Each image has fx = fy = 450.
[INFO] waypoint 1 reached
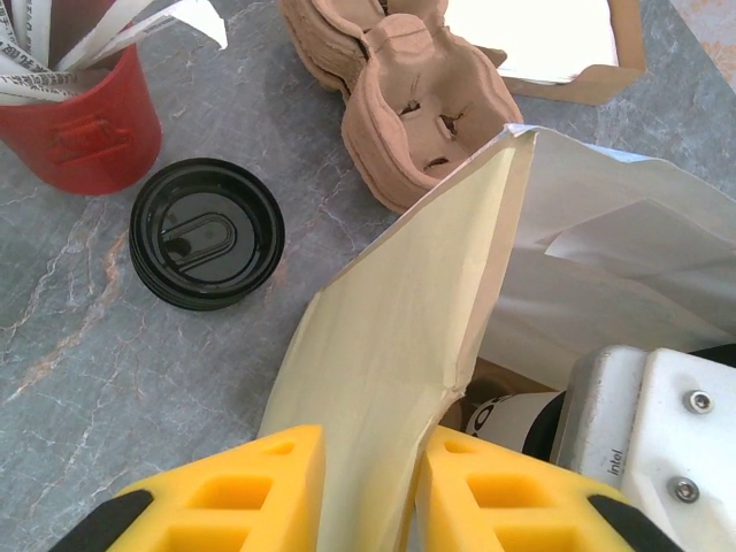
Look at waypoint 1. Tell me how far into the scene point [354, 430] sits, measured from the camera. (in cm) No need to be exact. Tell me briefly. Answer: The distance from the camera to point [354, 430] is 11 cm.
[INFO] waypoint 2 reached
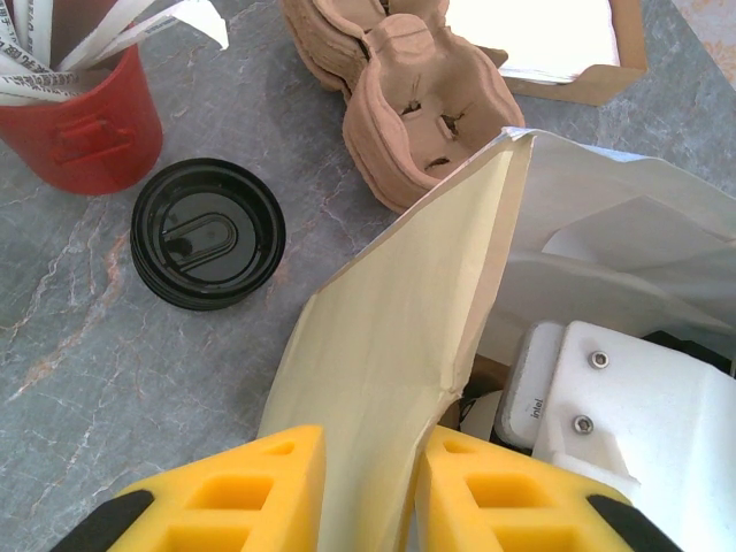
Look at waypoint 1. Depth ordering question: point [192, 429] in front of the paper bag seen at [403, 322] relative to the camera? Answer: no
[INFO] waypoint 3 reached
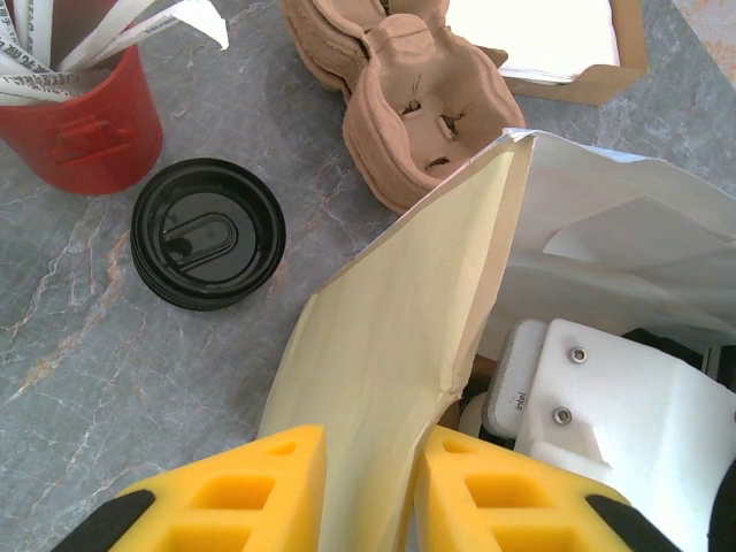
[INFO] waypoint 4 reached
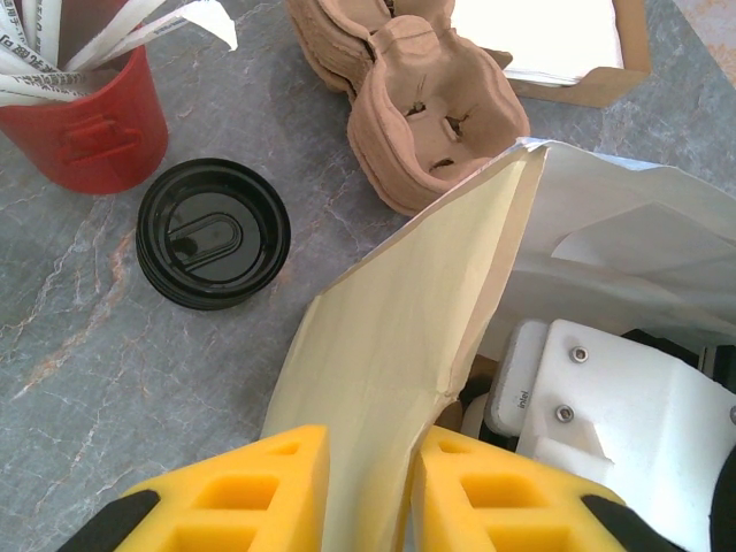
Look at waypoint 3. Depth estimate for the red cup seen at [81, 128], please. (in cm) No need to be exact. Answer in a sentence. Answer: The distance from the camera to the red cup seen at [81, 128] is 23 cm.
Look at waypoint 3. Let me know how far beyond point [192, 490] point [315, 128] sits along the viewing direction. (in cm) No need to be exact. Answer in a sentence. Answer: The offset in depth of point [315, 128] relative to point [192, 490] is 30 cm.
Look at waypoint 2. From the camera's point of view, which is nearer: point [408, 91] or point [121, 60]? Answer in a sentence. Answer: Of point [408, 91] and point [121, 60], the one in front from the camera's view is point [121, 60].
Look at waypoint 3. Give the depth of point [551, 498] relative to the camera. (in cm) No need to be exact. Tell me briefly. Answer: The range from the camera to point [551, 498] is 6 cm.
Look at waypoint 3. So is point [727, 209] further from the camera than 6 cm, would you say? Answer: yes
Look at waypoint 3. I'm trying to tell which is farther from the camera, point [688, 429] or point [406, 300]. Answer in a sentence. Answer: When point [688, 429] and point [406, 300] are compared by camera distance, the farther is point [688, 429].
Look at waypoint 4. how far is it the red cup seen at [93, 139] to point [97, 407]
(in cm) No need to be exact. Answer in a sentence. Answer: The red cup seen at [93, 139] and point [97, 407] are 17 cm apart.
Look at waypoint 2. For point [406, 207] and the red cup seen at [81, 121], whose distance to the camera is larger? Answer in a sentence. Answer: Given point [406, 207] and the red cup seen at [81, 121], the farther one from the lens is point [406, 207].
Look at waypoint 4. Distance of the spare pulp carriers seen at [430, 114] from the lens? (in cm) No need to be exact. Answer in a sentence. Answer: From the look of it, the spare pulp carriers seen at [430, 114] are 34 cm from the camera.
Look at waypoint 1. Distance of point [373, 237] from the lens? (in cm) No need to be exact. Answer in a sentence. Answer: The estimated depth of point [373, 237] from the camera is 36 cm.
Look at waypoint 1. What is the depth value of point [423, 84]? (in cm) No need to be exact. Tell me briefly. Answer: The camera sees point [423, 84] at a depth of 32 cm.
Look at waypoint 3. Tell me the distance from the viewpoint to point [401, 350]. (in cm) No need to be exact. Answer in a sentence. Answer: Relative to the camera, point [401, 350] sits at a depth of 10 cm.
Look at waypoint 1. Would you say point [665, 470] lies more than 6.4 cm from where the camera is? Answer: yes
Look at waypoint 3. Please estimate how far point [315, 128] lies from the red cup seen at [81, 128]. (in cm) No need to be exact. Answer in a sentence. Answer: The straight-line distance between point [315, 128] and the red cup seen at [81, 128] is 18 cm.
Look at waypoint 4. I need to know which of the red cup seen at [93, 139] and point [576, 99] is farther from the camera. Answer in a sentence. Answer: Between the red cup seen at [93, 139] and point [576, 99], the greater distance from the camera belongs to point [576, 99].
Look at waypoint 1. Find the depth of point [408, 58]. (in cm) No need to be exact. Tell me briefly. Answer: Looking through the camera, point [408, 58] is about 30 cm away.
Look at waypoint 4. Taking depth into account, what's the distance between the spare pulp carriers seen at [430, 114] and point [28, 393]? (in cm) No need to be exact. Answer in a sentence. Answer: The real-world distance between the spare pulp carriers seen at [430, 114] and point [28, 393] is approximately 33 cm.
